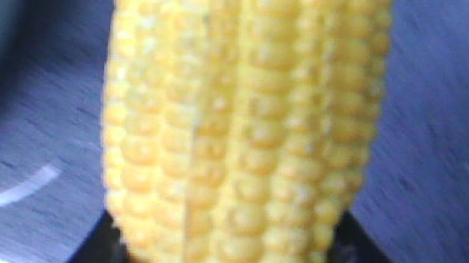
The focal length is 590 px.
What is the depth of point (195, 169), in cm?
8.3
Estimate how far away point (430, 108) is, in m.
0.275
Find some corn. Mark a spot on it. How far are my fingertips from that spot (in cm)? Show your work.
Where the fingertips would meet: pixel (214, 235), depth ≈ 11.7 cm
Corn: pixel (250, 41), depth ≈ 8.2 cm
Forward = object depth − fingertip depth = 8.2 − 11.7 = -3.5 cm
Right of the fingertips ≈ 0.5 cm
Down from the fingertips ≈ -3.6 cm
Total distance = √(forward² + right² + down²) = √((-3.5)² + 0.5² + (-3.6)²) = 5.0 cm
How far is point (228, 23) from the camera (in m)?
0.082
